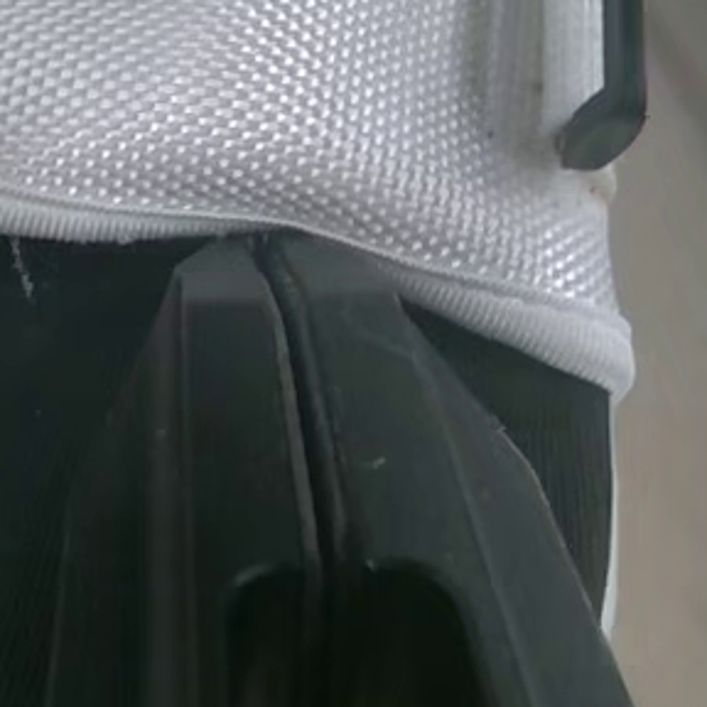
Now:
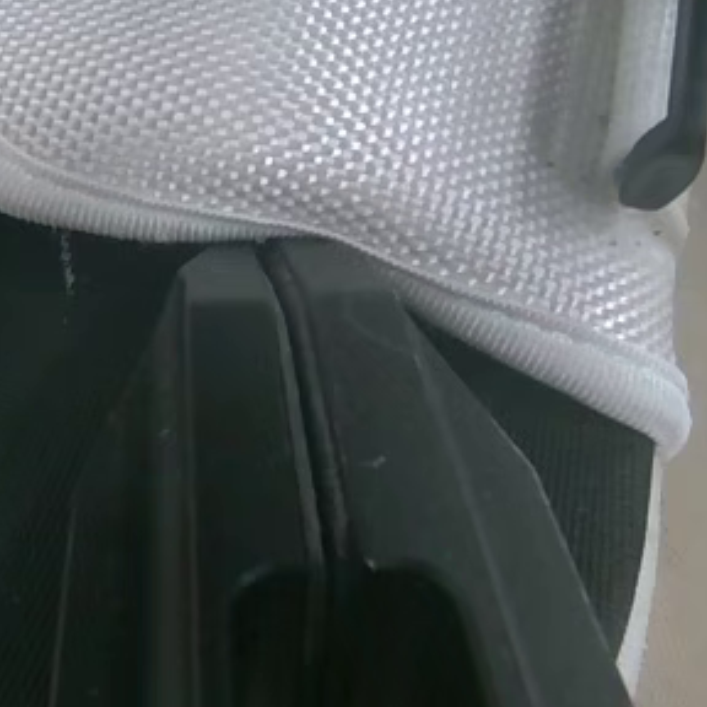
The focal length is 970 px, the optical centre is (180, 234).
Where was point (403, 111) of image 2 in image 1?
[351, 99]
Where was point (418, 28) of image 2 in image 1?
[356, 12]
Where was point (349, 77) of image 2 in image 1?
[296, 69]
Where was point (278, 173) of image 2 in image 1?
[234, 173]
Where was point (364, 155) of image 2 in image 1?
[316, 149]
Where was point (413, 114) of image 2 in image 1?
[361, 100]
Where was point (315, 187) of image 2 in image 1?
[271, 183]
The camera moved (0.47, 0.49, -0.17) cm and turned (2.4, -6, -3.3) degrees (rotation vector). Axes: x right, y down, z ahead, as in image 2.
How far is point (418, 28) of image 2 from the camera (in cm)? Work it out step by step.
In image 1: (356, 12)
Lens distortion: small
With the camera's turn undone = (356, 12) rotated by (-2.4, 6, 3.3) degrees = (473, 63)
Disparity in x = 473 - 418 = 55 px
Pixels from centre = 473 - 180 = 293 px
Depth = (focal length * move right - pixels from centre * move ahead) / disparity = (970 * 0.47 - 293 * (-0.17)) / 55 = (455.9 - (-49.81)) / 55 = 505.71 / 55 = 9.2 cm
